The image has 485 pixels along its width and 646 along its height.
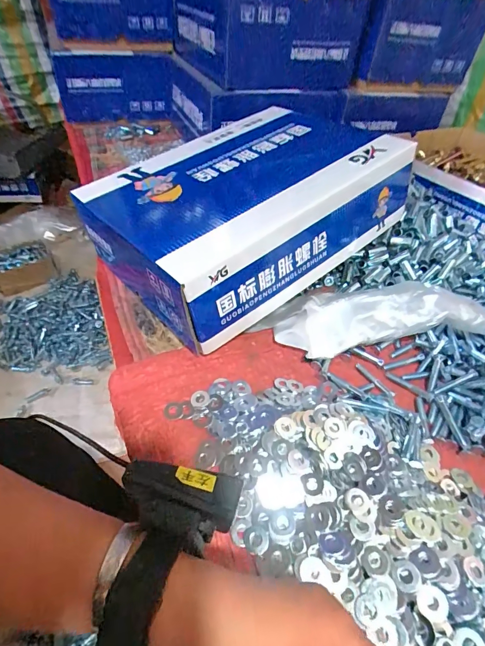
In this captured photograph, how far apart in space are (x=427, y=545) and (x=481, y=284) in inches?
16.45

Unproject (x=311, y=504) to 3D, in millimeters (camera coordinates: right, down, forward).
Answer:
(62, 164, 332)

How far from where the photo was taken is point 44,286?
1.17 meters

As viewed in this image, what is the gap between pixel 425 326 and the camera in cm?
44.8

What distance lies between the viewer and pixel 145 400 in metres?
0.41

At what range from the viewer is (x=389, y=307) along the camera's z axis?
0.45m

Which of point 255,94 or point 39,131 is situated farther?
point 39,131

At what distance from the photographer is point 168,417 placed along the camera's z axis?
39.6 cm

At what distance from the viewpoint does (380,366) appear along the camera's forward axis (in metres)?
0.46

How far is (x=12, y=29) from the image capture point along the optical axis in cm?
124.1

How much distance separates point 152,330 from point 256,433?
0.20 metres

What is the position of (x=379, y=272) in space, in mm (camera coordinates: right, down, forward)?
(216, -79, 577)

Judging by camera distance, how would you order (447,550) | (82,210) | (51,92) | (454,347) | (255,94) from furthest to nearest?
1. (51,92)
2. (255,94)
3. (82,210)
4. (454,347)
5. (447,550)

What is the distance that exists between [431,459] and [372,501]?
98 mm

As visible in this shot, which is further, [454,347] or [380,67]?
[380,67]

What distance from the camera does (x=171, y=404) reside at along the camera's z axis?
40.5 centimetres

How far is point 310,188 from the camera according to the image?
454 millimetres

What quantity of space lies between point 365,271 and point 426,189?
231 millimetres

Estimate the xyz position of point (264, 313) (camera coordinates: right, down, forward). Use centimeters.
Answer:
(2.9, -1.2, 47.0)

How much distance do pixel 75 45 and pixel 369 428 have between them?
1.09 m

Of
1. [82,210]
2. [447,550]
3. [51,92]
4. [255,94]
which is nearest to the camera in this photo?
[447,550]

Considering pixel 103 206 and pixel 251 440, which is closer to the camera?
pixel 251 440

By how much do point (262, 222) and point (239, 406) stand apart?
0.677ft
